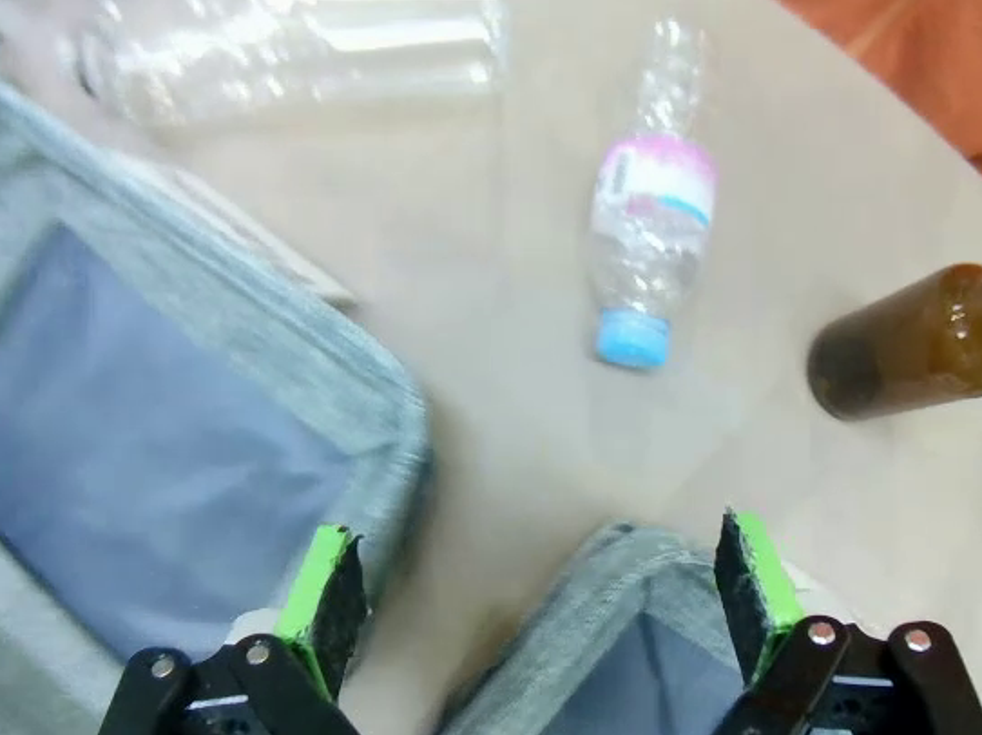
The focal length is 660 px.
1. the small pink-labelled bottle seen at (651,230), width
roughly 2.1 in
2. How far away does the small pink-labelled bottle seen at (651,230) sit from the point where this was shot?
About 11.0 in from the camera.
